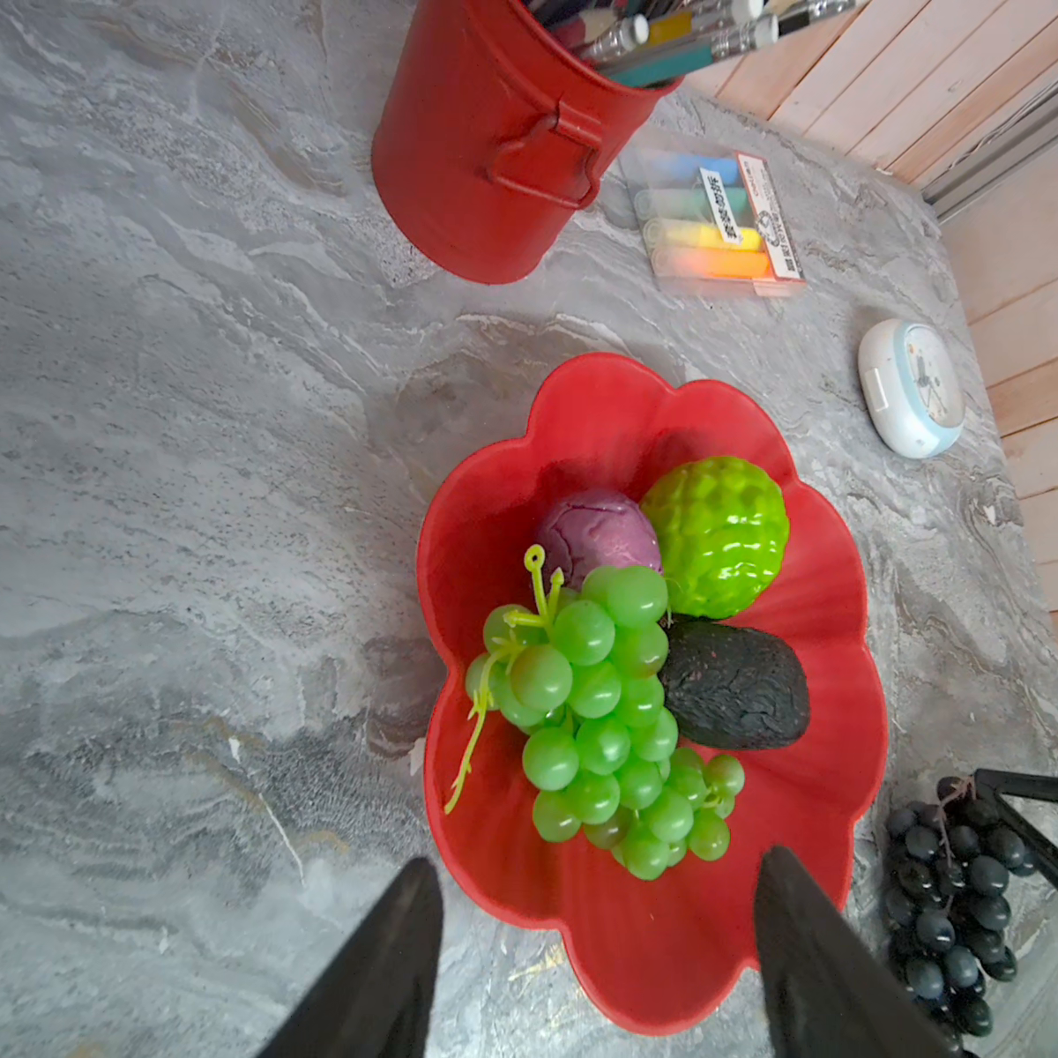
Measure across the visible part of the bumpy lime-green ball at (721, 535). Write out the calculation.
Physical size ≈ 6.5 cm
Opposite edges: (700, 460), (742, 609)
Size in the image = sqrt((742 - 700)^2 + (609 - 460)^2) = 155 px
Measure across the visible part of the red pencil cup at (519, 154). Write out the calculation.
Physical size ≈ 9.1 cm
Opposite edges: (392, 85), (596, 197)
Size in the image = sqrt((596 - 392)^2 + (197 - 85)^2) = 233 px
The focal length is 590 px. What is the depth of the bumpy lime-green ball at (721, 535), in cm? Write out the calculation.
Depth = focal length * physical size / size in the image = 590 * 6.5 / 155 = 24.7 cm
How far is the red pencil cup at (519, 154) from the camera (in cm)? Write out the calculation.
Depth = focal length * physical size / size in the image = 590 * 9.1 / 233 = 23.0 cm
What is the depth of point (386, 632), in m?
0.23
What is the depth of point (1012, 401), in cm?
65.6
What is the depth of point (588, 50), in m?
0.19
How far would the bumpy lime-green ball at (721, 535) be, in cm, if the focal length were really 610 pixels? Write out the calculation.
Depth = focal length * physical size / size in the image = 610 * 6.5 / 155 = 25.6 cm
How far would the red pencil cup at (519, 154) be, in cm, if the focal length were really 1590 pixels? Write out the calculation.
Depth = focal length * physical size / size in the image = 1590 * 9.1 / 233 = 62.1 cm
